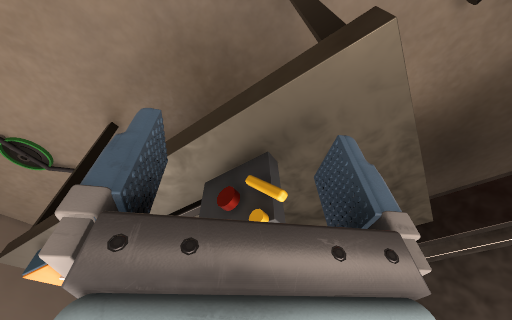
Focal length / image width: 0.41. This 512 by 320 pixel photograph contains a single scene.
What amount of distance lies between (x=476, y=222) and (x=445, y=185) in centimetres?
154.5

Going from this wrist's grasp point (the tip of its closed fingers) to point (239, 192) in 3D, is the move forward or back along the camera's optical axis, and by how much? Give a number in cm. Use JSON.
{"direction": "forward", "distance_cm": 30.7}

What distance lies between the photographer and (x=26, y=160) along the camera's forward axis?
61.57 inches

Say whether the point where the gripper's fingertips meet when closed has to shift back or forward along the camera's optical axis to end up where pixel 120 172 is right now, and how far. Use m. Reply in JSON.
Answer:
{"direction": "back", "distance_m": 0.051}

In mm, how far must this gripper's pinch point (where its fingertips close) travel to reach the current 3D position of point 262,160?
326

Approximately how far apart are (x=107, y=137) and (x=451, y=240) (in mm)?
1741

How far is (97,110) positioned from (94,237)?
1620mm

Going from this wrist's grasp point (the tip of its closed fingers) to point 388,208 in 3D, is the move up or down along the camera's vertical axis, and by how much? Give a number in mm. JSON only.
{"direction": "down", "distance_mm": 27}

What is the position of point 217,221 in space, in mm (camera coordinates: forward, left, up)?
(66, 11, -18)

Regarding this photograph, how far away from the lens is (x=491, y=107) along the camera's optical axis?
1.41 m

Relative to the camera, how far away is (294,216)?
65.6 cm

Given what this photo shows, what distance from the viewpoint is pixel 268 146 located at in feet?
1.50

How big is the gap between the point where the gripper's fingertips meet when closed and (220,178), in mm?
384

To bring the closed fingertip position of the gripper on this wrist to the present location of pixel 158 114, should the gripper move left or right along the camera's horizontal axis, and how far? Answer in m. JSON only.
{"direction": "left", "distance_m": 0.043}

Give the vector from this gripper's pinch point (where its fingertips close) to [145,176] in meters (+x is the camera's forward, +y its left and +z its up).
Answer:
(-0.034, 0.045, -0.014)

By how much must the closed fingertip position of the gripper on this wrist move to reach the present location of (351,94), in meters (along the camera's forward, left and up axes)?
(0.246, -0.167, 0.105)

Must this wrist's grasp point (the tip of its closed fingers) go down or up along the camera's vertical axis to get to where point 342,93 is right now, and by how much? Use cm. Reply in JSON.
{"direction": "up", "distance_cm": 10.6}

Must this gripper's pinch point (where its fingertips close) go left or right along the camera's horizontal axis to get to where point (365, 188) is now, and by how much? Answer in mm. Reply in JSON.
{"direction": "right", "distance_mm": 53}

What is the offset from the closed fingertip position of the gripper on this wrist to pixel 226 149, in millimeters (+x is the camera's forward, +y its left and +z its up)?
(327, 57, 15)

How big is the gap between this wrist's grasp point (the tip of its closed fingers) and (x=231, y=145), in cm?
32.4
